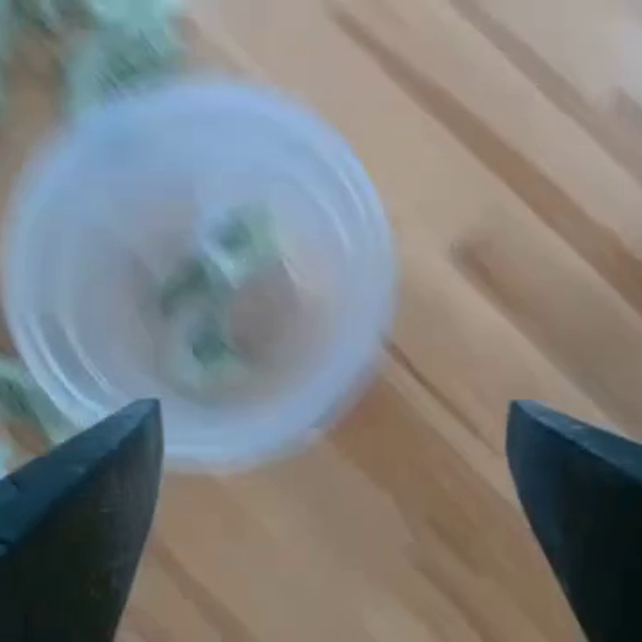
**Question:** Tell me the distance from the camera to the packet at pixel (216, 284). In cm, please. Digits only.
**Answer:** 23.8

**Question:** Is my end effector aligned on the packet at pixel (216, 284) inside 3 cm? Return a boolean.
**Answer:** False

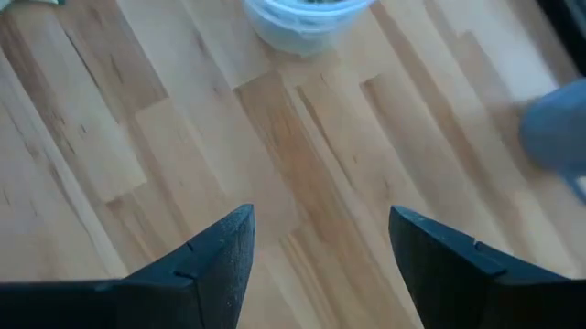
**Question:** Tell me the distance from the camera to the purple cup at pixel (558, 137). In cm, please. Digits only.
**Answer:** 21.9

